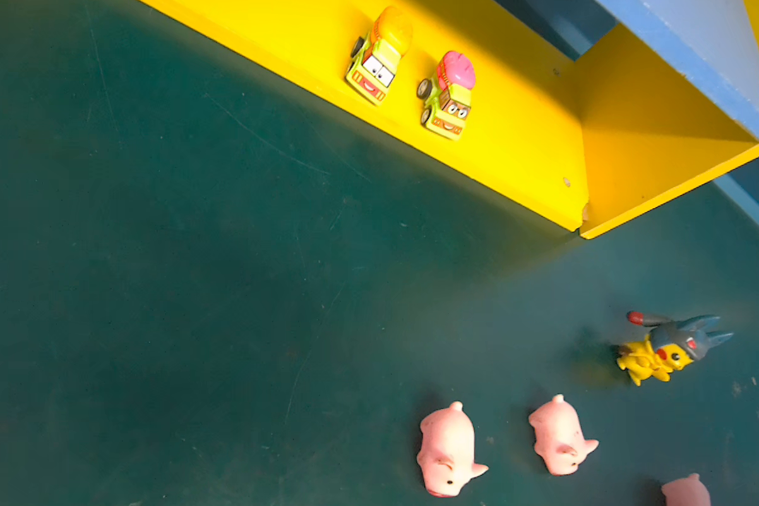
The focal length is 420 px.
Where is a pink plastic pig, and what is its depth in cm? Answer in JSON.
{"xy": [446, 453], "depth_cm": 23.5}
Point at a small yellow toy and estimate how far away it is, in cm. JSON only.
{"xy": [379, 52], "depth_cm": 26.7}
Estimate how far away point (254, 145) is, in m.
0.253
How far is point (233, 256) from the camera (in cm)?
23.0
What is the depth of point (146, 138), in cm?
22.4
